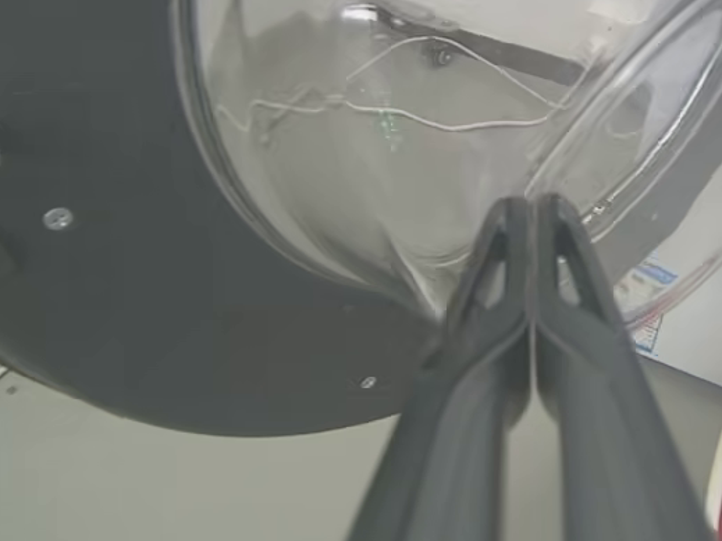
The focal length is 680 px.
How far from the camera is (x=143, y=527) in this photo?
0.664m

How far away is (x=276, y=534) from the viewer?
644 millimetres

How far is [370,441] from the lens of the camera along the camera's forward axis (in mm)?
694

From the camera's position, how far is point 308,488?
2.203 feet

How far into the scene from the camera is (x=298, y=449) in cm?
69.9

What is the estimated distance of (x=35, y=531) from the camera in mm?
673

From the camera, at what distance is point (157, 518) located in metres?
0.669
